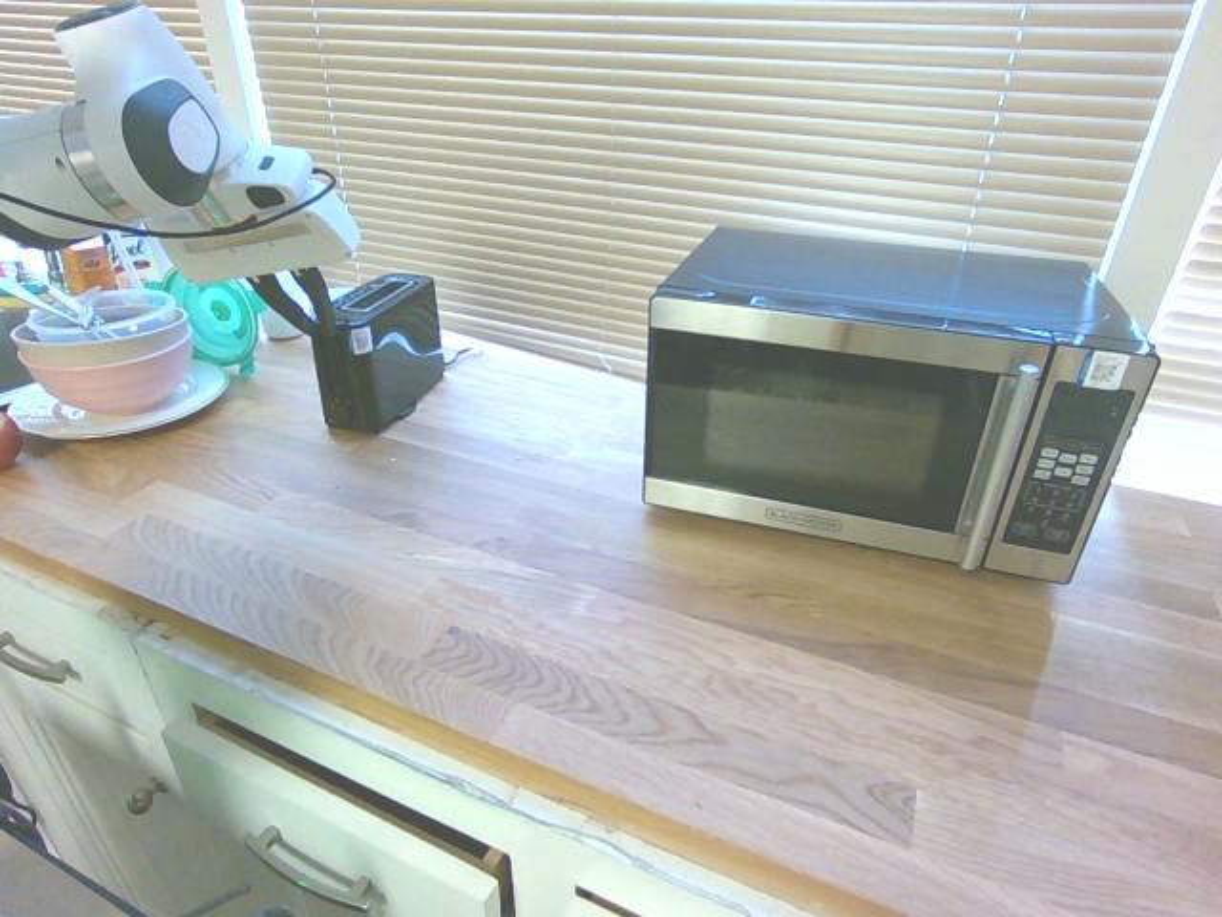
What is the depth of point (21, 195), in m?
0.57
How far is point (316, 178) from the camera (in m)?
0.73
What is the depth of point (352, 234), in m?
0.75
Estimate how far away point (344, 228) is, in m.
0.74
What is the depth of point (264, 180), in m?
0.69
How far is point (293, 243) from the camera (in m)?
0.75
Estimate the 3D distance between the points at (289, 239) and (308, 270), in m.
0.04
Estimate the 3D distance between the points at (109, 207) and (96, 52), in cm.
11.4
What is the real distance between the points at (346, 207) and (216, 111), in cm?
13.3
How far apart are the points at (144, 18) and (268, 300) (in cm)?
28.5
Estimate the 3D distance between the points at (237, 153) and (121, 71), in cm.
11.7
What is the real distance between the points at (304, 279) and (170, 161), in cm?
22.3
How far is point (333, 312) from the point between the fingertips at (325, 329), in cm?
4.1
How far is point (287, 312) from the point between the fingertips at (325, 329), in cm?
4.6
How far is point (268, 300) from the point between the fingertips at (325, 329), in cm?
6.8
